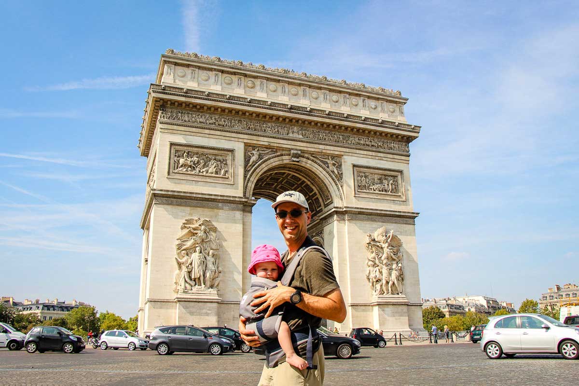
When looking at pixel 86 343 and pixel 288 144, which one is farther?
pixel 86 343

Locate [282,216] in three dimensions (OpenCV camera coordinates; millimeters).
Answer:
(-49, 166, 3438)

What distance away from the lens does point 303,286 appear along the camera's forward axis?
10.1 feet

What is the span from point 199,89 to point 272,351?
79.5 ft

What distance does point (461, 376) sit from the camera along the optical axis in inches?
380

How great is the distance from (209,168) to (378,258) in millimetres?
10350

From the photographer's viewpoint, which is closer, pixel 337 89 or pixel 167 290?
pixel 167 290

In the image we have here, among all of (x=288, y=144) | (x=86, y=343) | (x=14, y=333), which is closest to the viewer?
(x=14, y=333)

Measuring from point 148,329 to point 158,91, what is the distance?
11.4m

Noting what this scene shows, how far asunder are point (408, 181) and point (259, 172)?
930 centimetres

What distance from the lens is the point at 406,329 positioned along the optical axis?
86.6 ft

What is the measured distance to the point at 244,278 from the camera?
2456 cm

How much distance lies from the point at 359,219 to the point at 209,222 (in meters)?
8.53

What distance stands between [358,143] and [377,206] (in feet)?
12.8

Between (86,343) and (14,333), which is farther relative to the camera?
(86,343)

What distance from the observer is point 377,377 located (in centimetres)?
998

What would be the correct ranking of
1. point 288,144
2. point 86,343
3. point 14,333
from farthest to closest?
point 86,343 → point 288,144 → point 14,333

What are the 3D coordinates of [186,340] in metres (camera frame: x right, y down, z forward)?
(-3.94, 5.62, 18.75)

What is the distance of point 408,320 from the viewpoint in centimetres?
2709

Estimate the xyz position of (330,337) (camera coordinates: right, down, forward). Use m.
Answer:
(1.37, 4.86, 16.62)

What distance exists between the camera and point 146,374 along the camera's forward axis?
1098 cm

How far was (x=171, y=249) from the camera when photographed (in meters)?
23.4

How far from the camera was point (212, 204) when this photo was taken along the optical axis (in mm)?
24641
